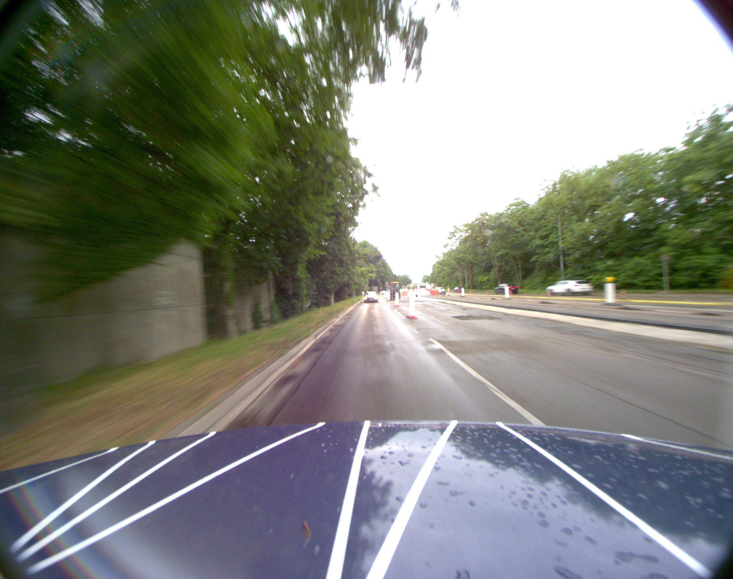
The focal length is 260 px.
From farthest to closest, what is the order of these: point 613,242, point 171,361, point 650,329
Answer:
1. point 613,242
2. point 650,329
3. point 171,361

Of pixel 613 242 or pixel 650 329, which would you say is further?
pixel 613 242

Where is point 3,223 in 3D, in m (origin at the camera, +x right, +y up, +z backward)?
(-3.39, 0.64, -2.40)

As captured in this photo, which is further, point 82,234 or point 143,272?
point 143,272

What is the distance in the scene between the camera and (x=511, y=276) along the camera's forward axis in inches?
2024

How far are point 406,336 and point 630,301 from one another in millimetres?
17357

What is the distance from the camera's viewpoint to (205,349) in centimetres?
779

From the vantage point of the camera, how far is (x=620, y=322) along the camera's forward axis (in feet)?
30.8

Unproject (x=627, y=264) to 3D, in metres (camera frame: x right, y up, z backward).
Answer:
(25.07, 2.67, -24.87)

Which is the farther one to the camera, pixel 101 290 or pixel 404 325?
pixel 404 325

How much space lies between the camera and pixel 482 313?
15.2 meters

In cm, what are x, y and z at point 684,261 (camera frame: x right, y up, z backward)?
(2450, 239, -1990)

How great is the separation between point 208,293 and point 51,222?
644 centimetres

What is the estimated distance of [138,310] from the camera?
20.9 feet

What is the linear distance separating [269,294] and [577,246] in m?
34.0

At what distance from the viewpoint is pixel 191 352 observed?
771cm

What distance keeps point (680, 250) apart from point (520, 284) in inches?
856

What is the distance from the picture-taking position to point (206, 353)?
23.2ft

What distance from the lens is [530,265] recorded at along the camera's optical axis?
4368 cm

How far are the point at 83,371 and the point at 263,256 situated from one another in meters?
7.12

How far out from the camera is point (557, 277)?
34753 mm

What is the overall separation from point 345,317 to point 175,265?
33.1 feet

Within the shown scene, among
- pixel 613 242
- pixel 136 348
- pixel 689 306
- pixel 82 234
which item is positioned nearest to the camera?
pixel 82 234
